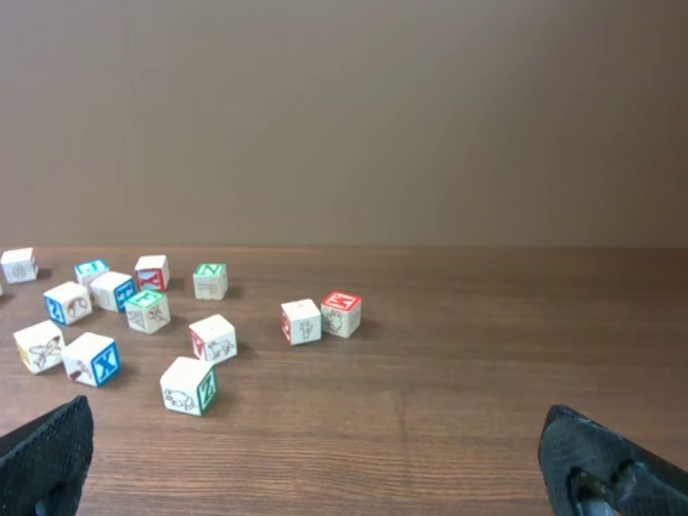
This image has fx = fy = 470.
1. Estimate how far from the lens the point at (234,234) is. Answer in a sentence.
That's 0.624 m.
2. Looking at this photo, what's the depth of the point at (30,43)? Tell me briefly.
Approximately 0.508 m.
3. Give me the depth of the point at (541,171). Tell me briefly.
Looks like 0.607 m.
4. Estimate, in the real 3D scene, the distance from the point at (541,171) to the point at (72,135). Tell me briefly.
0.593 m
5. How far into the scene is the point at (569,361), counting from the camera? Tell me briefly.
Somewhere near 0.422 m.
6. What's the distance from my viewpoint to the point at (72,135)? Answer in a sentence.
The depth is 0.555 m.
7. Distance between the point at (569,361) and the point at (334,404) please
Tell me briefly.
Estimated: 0.217 m.
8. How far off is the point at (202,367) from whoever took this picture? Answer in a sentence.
The depth is 0.350 m.
